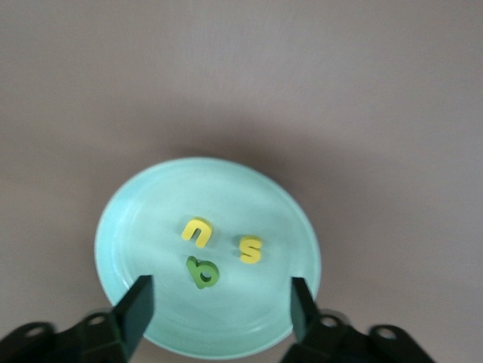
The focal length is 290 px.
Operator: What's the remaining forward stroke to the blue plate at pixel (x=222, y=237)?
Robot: Roughly 10.4 centimetres
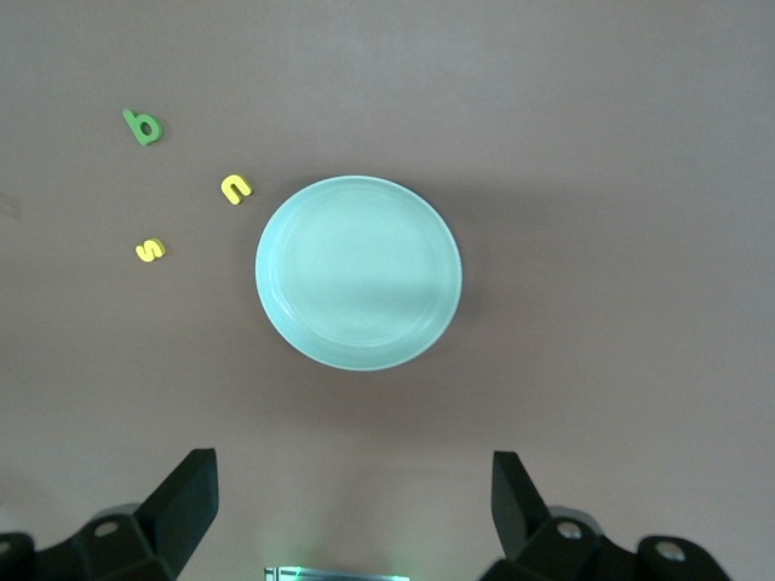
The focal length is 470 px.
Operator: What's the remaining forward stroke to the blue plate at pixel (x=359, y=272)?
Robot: Roughly 31.3 centimetres
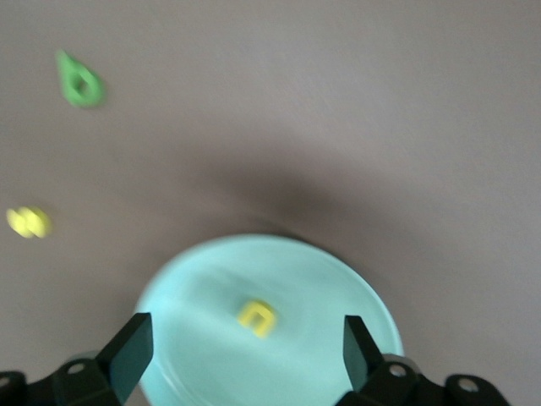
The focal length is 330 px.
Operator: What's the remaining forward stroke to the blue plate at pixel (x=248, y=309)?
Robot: Roughly 8.2 centimetres
